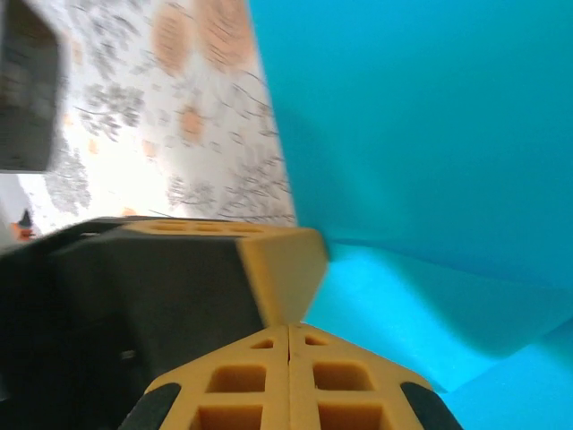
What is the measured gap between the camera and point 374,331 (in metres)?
0.122

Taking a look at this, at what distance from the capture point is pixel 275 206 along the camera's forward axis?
0.141 meters

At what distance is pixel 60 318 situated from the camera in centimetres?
8.4

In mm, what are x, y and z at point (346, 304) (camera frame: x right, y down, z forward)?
(21, 33, 128)

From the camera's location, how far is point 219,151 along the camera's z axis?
156 mm

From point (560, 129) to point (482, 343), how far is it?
58mm

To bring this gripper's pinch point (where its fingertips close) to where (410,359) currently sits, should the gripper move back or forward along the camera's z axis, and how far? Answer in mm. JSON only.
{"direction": "forward", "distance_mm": 20}

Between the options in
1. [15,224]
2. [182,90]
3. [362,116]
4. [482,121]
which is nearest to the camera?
[482,121]

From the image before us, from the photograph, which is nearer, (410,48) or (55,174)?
(410,48)

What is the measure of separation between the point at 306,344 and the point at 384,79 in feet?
0.236

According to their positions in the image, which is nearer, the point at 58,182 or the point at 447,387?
the point at 447,387

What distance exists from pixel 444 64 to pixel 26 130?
4.44 inches

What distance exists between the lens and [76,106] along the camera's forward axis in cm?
26.2

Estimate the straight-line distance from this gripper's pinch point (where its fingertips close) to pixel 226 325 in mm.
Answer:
17

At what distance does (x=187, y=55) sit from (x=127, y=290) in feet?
0.362

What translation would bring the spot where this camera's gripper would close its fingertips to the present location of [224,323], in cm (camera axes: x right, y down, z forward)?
(-1.7, -0.5, 0.0)

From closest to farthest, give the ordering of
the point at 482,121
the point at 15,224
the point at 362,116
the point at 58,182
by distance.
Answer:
the point at 482,121 < the point at 362,116 < the point at 58,182 < the point at 15,224

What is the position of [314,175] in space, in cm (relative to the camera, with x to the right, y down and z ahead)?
(0.9, -1.4, 12.2)

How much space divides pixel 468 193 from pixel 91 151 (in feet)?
0.874

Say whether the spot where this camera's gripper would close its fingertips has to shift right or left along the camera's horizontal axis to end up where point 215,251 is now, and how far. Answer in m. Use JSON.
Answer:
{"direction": "left", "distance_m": 0.019}

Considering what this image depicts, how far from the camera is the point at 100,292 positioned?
3.49 inches

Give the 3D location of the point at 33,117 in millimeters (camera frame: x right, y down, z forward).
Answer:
(-73, -28, 101)

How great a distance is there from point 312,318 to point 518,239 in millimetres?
83

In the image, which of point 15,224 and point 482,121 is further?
point 15,224

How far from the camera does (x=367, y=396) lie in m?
0.060

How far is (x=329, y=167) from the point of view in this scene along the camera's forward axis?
0.384ft

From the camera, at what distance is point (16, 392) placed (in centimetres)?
6.7
